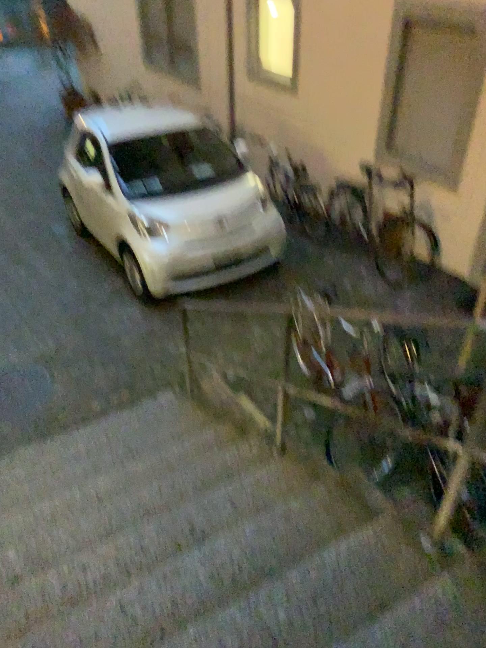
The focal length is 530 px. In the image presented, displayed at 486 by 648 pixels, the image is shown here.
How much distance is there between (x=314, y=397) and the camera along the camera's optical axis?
4.28 m

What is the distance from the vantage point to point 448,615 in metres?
1.50

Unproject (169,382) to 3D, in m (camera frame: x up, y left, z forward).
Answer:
(-0.56, 0.62, 4.55)

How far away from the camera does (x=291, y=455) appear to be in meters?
3.69

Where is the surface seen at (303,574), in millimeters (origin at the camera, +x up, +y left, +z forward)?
(-851, -204, 1763)

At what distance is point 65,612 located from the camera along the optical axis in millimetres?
2000

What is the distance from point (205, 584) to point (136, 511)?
32.8 inches

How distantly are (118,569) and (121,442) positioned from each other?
4.96ft

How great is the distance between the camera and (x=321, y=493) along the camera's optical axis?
2.39 metres

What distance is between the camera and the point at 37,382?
183 inches

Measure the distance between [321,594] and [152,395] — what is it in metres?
2.91

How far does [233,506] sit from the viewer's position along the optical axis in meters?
2.45

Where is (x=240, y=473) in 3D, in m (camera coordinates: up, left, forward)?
(-0.81, 0.01, 2.75)

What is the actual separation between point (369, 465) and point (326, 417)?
1.75ft

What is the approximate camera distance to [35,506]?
298 centimetres

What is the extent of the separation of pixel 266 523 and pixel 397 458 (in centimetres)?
178

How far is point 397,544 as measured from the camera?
1829mm
